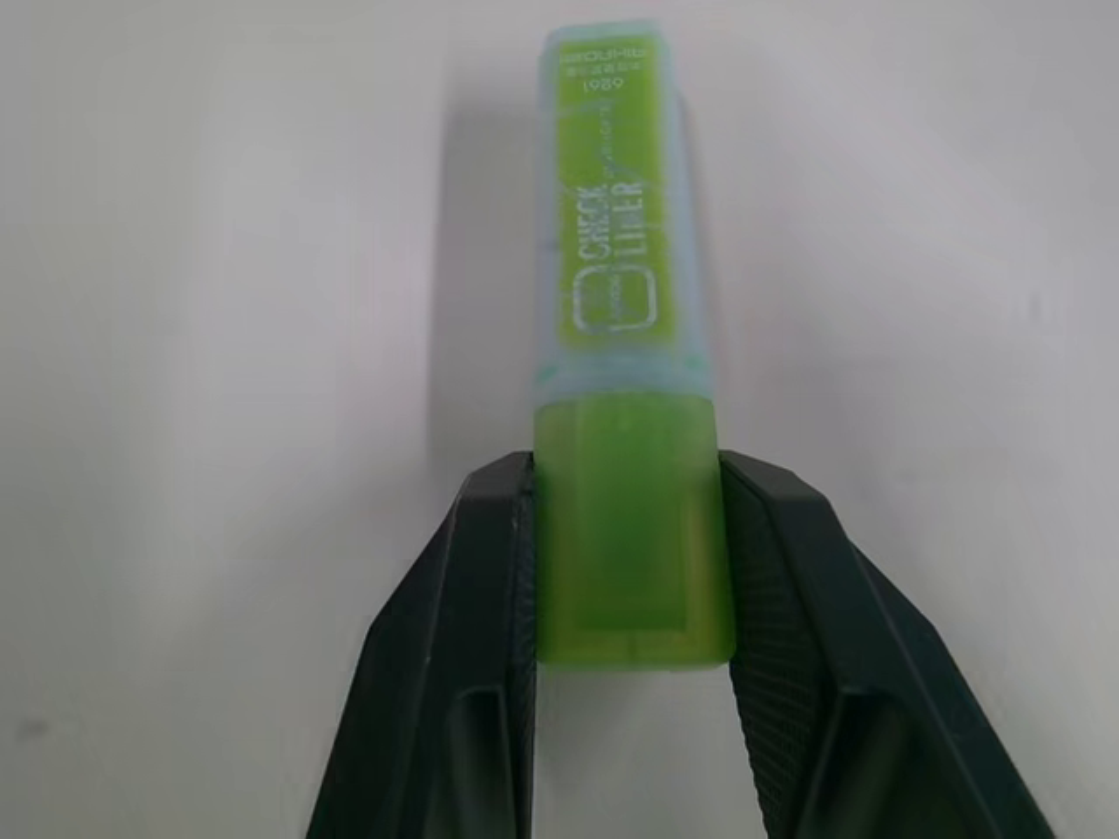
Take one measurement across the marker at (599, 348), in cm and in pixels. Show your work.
Physical size ≈ 2.2 cm
Edges: (539, 352), (704, 342)
Apparent size = √((704 - 539)² + (352 - 342)²) = 165 px
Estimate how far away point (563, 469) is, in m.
0.08
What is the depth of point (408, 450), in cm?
11.3
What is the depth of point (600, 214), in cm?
9.7
